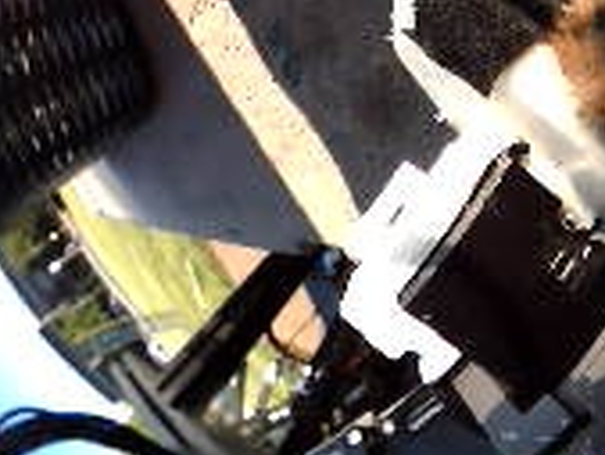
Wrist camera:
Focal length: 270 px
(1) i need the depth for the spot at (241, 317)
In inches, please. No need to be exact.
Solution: 12 inches.
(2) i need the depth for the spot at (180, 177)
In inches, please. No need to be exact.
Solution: 9 inches.
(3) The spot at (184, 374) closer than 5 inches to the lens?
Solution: No.
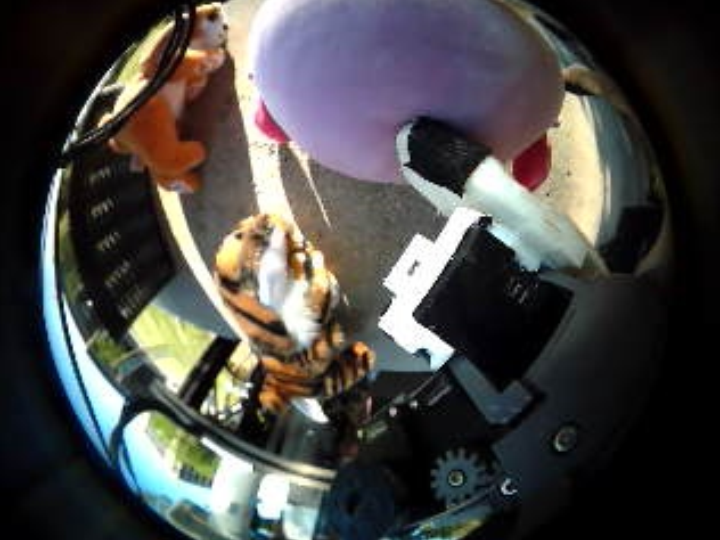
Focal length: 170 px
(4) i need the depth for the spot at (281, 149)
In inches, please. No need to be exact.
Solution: 4 inches.
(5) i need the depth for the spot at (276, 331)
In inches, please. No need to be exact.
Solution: 3 inches.
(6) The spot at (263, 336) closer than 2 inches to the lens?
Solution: No.
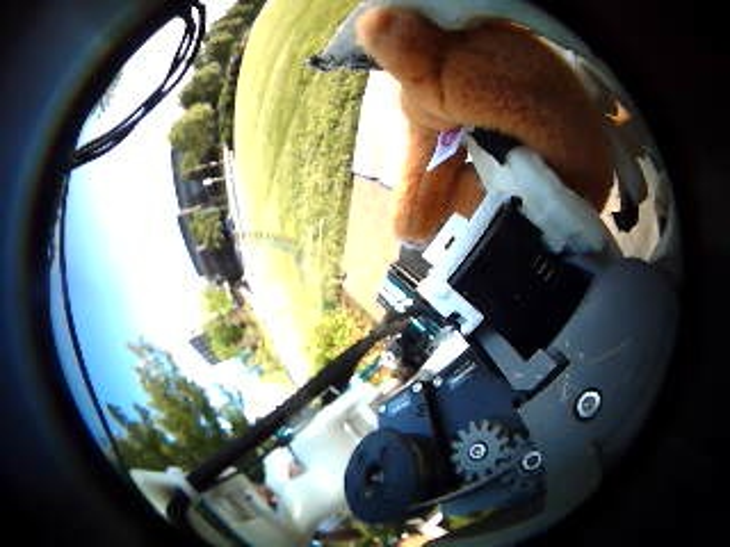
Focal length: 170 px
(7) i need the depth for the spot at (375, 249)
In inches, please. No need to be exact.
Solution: 63 inches.
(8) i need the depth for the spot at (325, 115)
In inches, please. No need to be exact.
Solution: 54 inches.
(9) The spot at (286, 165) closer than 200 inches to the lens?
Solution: Yes.
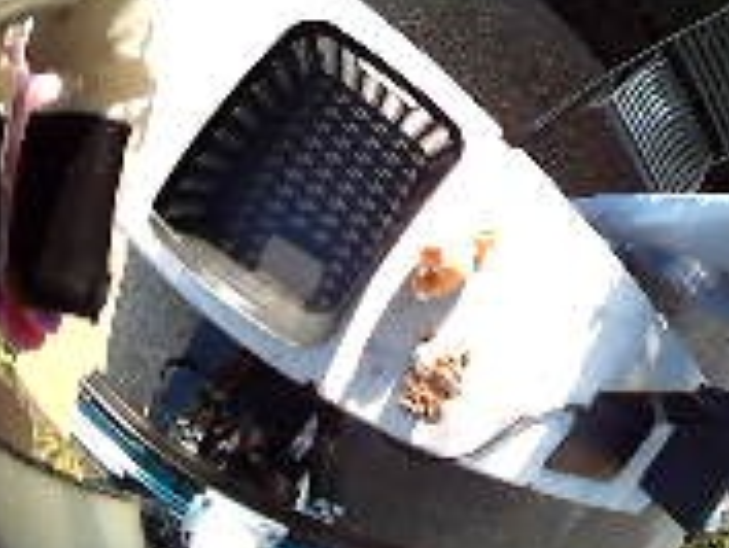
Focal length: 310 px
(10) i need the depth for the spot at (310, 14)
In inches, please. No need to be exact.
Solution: 18 inches.
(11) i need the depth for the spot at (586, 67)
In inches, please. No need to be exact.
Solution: 35 inches.
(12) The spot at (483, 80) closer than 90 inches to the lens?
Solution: Yes.
